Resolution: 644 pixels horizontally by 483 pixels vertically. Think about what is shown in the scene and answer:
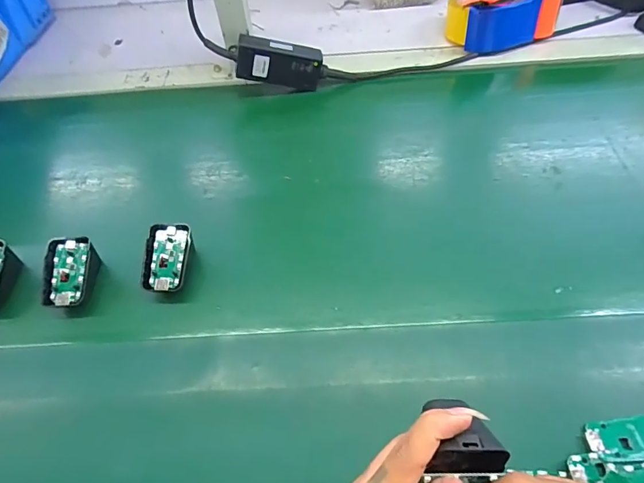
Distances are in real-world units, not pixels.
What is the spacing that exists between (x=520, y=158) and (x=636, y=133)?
0.163 meters

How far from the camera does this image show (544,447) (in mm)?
320

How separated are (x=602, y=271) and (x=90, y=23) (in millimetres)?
910

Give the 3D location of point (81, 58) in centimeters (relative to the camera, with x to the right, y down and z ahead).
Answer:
(-39.9, -30.3, 69.8)

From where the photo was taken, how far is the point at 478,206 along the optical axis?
1.553ft

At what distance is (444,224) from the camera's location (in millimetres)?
471

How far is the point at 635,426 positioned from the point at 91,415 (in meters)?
0.433

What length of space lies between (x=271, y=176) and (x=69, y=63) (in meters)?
0.448

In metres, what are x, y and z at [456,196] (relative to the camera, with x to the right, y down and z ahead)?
(0.155, -0.052, 0.484)

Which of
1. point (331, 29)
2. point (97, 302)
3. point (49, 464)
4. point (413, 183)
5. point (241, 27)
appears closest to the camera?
point (49, 464)

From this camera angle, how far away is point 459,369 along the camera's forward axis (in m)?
0.361

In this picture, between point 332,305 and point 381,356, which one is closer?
point 381,356

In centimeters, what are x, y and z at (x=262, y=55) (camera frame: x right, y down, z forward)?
(-8.0, -24.8, 56.3)

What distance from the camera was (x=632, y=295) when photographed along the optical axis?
403 millimetres

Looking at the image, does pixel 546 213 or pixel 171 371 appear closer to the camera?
pixel 171 371

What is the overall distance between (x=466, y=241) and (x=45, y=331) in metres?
0.444

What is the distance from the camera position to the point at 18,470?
33.1 cm

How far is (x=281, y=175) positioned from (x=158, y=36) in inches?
16.72

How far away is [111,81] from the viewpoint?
653 millimetres

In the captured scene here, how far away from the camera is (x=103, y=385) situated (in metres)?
0.361

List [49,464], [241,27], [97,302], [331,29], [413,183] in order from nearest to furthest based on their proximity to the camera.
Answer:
[49,464], [97,302], [413,183], [241,27], [331,29]

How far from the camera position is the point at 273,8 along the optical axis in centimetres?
76.1

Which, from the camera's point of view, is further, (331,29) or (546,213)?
(331,29)
